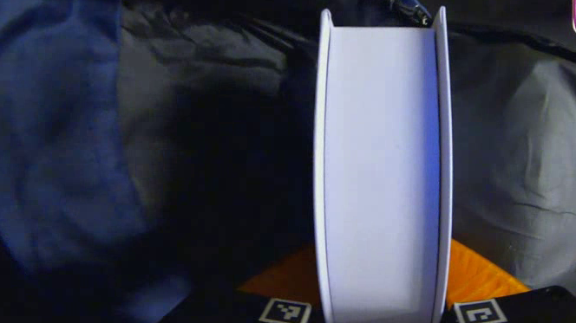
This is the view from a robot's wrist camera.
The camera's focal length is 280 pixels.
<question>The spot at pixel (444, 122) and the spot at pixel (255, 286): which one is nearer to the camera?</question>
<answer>The spot at pixel (444, 122)</answer>
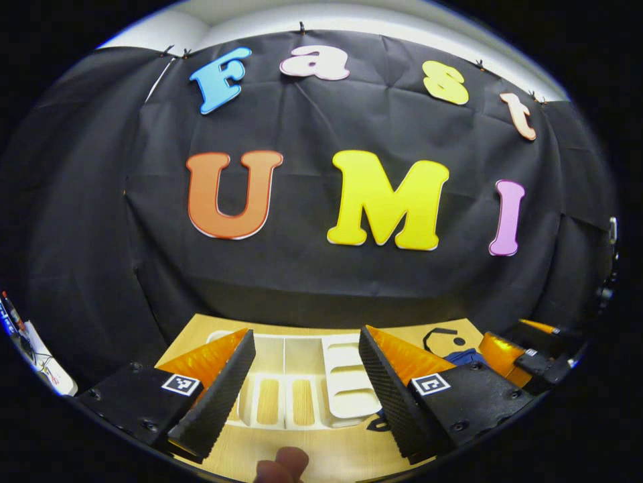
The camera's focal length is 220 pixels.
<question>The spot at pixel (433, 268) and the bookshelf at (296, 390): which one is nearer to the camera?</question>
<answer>The bookshelf at (296, 390)</answer>
